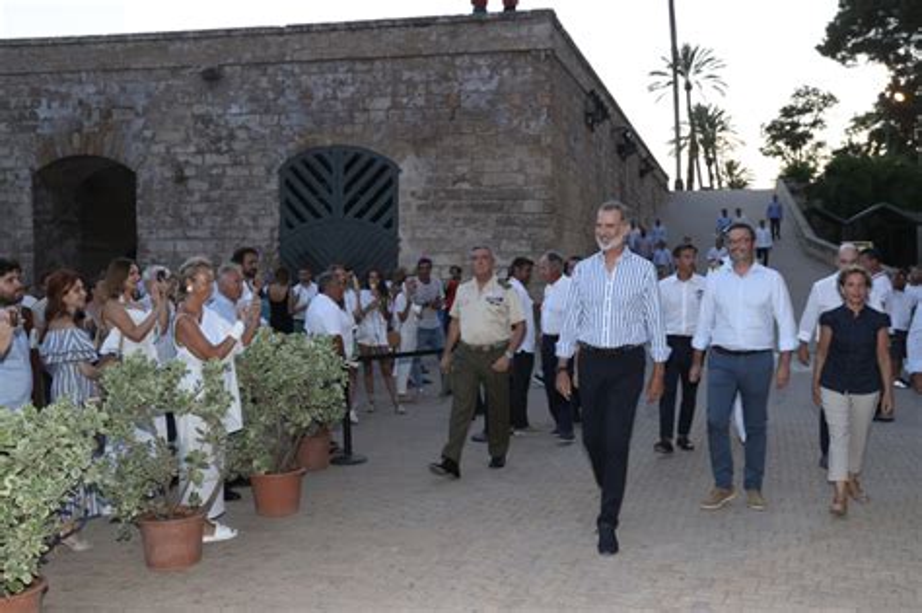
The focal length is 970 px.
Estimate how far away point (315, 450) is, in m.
7.691
